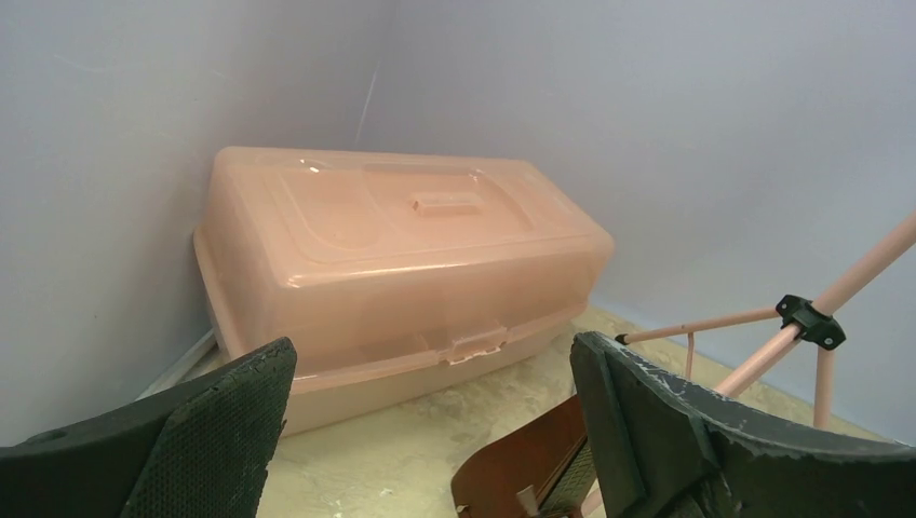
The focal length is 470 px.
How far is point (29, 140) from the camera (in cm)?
25.1
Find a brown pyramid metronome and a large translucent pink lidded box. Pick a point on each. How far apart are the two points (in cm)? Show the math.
Brown pyramid metronome: at (540, 459), depth ~ 36.8 cm
Large translucent pink lidded box: at (400, 270), depth ~ 36.7 cm
Gap across the image ~ 18.7 cm
Depth gap = 36.8 - 36.7 = 0.1 cm
Total distance = sqrt(gap across the image**2 + depth gap**2) = sqrt(18.7**2 + 0.1**2) = 18.7 cm
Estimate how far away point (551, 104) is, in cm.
71.1
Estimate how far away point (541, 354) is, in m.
0.67
